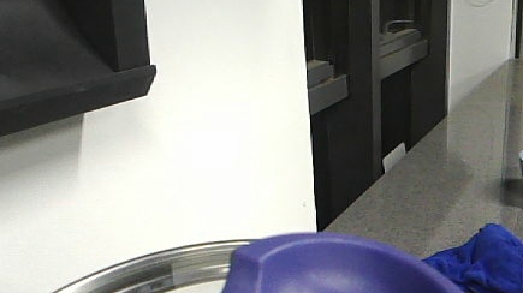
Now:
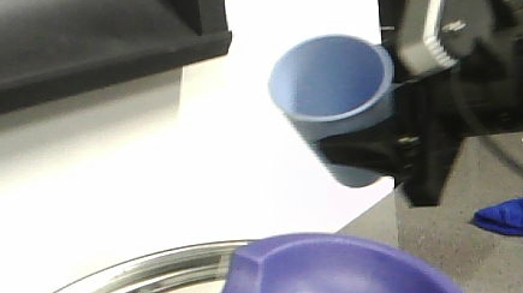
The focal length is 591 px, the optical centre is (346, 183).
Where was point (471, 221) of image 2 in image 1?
hidden
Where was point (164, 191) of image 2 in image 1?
[58, 264]
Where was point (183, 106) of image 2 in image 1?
[85, 159]
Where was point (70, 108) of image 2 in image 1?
out of view
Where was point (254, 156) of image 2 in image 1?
[170, 211]
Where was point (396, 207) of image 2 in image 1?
hidden
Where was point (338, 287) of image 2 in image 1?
moved
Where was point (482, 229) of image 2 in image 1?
hidden
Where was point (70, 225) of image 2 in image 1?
out of view
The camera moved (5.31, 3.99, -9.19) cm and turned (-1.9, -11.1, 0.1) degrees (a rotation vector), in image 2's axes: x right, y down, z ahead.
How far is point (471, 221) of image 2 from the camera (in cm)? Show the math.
Match in image 1: hidden, so can't triangulate
Estimated depth ~ 86.7 cm
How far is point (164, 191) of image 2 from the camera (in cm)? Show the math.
Match in image 1: (58, 264)
Lens distortion: small
Corrected for the turn = (58, 264) rotated by (1.9, 11.1, -0.1) degrees = (190, 239)
Parallax in y = 239 - 191 = 48 px
Pixels from centre = 239 - 183 = 56 px
Depth = (focal length * move down - pixels from centre * move ahead) / parallax = (591 * 3.99 - 56 * (-9.19)) / 48 = (2358.09 - (-514.64)) / 48 = 2872.73 / 48 = 59.8 cm
